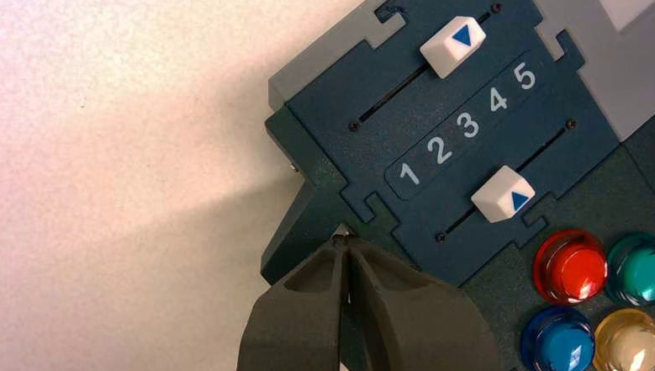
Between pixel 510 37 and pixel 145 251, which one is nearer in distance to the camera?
pixel 510 37

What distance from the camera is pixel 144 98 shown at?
0.664 ft

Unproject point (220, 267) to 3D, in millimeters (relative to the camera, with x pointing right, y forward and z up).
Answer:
(-65, 220, -50)

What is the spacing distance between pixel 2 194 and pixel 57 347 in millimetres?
93

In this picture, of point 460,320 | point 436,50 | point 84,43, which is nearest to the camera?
point 460,320

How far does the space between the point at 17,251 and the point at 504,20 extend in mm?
269

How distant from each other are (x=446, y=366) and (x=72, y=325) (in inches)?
8.92

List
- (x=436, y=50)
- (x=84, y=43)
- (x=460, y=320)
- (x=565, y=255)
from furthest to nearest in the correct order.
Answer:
1. (x=84, y=43)
2. (x=565, y=255)
3. (x=436, y=50)
4. (x=460, y=320)

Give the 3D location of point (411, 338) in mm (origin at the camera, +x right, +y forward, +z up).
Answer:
(16, 72, -30)

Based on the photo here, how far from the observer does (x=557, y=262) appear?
146 millimetres

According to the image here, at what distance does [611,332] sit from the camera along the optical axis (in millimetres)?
156

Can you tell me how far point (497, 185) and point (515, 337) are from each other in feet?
0.228

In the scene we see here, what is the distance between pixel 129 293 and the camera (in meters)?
0.212

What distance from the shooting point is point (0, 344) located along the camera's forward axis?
0.669 ft

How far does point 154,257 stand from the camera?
8.37 inches

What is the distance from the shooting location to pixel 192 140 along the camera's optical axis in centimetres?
20.9

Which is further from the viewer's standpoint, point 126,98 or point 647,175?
point 126,98

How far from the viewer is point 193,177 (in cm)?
21.2

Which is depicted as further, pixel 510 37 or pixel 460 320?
pixel 510 37

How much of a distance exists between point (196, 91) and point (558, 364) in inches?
8.63

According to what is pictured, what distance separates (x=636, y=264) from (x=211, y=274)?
211 mm

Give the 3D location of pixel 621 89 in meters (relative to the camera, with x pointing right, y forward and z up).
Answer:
(0.120, 0.150, 0.039)

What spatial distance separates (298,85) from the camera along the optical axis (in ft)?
0.423
